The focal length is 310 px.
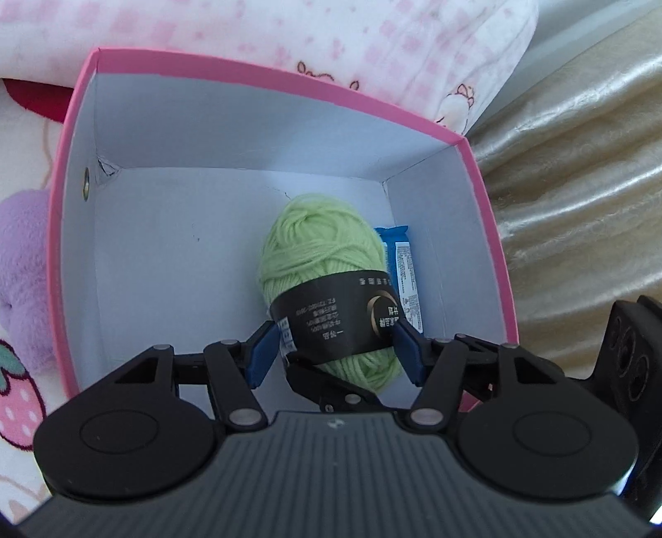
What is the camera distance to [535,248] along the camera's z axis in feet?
1.625

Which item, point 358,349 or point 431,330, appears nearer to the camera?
point 358,349

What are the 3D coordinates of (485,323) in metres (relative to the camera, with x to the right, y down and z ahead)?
(0.133, 0.059, 0.244)

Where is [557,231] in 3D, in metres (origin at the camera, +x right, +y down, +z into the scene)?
(0.399, -0.043, 0.447)

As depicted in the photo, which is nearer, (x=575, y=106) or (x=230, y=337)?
(x=230, y=337)

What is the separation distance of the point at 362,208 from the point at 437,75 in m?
0.154

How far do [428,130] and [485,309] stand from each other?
0.517 ft

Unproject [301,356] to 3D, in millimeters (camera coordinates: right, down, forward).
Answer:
(-14, 44, 131)

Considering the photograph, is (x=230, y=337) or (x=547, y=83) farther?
(x=547, y=83)

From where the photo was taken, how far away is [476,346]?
0.327 feet

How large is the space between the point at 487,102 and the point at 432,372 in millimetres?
405

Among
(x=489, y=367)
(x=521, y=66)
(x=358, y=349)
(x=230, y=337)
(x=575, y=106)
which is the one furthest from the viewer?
(x=521, y=66)

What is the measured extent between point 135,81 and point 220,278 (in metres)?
0.137

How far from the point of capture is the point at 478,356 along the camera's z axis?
8.9 cm

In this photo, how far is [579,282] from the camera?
0.412 metres

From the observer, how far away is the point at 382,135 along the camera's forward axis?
21.8 cm

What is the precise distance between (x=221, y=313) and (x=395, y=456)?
169mm

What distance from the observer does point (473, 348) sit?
10.0 centimetres

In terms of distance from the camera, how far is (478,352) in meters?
0.092

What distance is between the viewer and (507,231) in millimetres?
488

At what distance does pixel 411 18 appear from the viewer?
0.654 ft

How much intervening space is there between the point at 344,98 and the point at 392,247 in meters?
0.144

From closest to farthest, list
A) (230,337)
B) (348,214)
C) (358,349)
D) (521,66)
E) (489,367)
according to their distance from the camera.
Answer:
(489,367) < (358,349) < (348,214) < (230,337) < (521,66)
